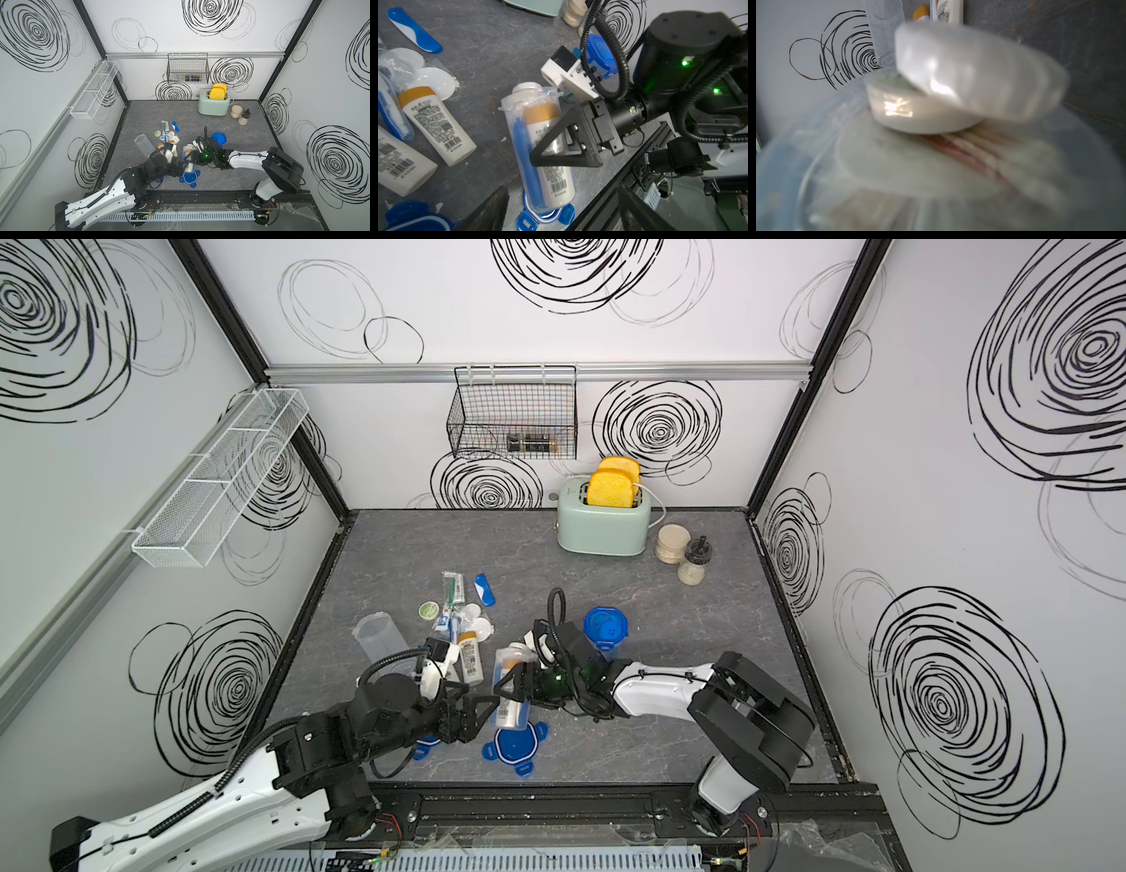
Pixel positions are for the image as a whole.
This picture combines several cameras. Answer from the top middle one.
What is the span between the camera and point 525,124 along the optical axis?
15.7cm

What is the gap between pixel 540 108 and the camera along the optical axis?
0.506ft

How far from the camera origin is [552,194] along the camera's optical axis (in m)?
0.153

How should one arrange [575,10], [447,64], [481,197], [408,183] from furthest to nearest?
[575,10] → [447,64] → [481,197] → [408,183]

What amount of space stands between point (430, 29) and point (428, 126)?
0.668ft

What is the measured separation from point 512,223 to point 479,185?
76 millimetres

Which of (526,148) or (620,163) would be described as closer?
(526,148)

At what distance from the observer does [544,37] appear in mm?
424

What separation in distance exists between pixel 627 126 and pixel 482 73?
11.31 inches

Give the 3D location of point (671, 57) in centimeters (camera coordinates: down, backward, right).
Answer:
(-4.9, -11.3, 9.6)

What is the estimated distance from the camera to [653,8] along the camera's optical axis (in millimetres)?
551

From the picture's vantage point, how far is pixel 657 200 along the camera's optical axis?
0.373 meters

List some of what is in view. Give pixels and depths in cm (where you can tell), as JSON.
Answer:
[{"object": "blue toothbrush", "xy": [526, 152], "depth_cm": 15.7}, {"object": "blue lid", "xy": [530, 220], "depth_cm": 21.0}, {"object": "cream bottle", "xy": [558, 184], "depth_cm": 15.4}, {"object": "clear jar", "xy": [510, 112]}]

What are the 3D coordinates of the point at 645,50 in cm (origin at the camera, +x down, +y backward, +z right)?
(-6.3, -13.1, 8.5)

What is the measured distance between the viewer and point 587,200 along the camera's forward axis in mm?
278

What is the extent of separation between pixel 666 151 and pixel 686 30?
1.177 ft

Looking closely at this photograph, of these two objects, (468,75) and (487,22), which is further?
(487,22)

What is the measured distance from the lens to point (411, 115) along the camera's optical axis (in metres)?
0.179
